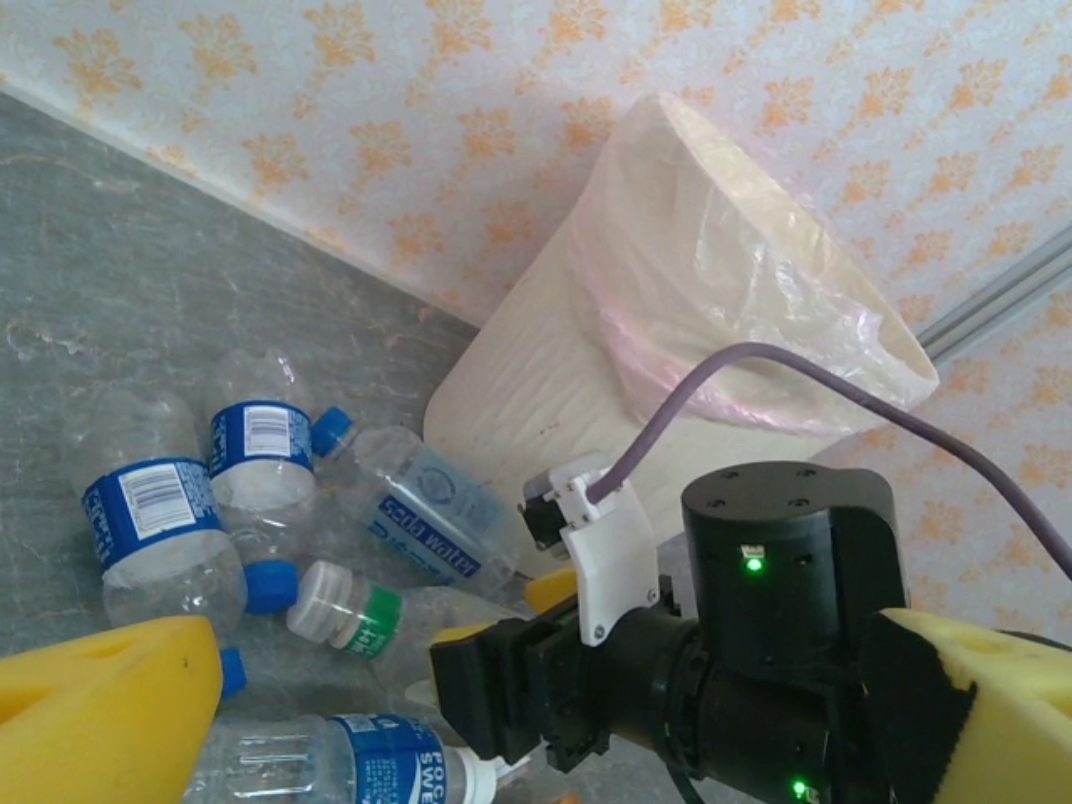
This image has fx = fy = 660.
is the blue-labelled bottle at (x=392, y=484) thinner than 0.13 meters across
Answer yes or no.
Yes
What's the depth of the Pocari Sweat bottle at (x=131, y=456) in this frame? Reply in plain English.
It's roughly 0.309 meters from the lens.
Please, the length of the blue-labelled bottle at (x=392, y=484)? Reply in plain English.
Around 0.159 meters long.
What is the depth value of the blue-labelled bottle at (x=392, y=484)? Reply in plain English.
About 0.411 meters from the camera.
